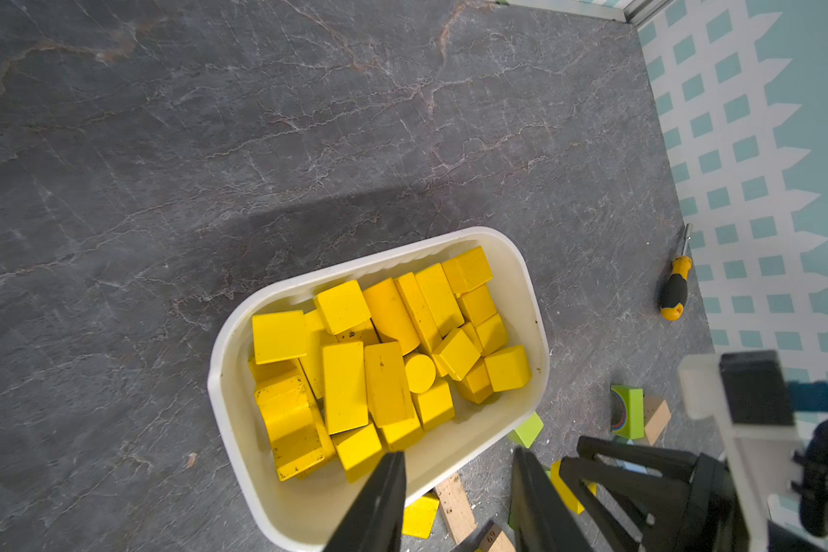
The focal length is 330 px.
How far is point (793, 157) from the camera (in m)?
0.478
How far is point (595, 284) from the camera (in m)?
0.446
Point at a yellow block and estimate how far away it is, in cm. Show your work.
Location: (342, 303)
Edge pixels: (321, 316), (363, 298)
Apparent size = sqrt((363 - 321)^2 + (316 - 298)^2) = 46 px
Physical size: about 3.2 cm
Depth = focal length * physical size / apparent size = 330 * 3.2 / 46 = 23.0 cm
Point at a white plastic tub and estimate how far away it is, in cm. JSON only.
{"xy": [299, 508], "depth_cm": 22.5}
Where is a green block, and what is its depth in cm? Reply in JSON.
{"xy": [528, 436], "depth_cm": 33.0}
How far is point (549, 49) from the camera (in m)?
0.442
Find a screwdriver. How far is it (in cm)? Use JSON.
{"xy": [676, 287], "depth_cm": 50.6}
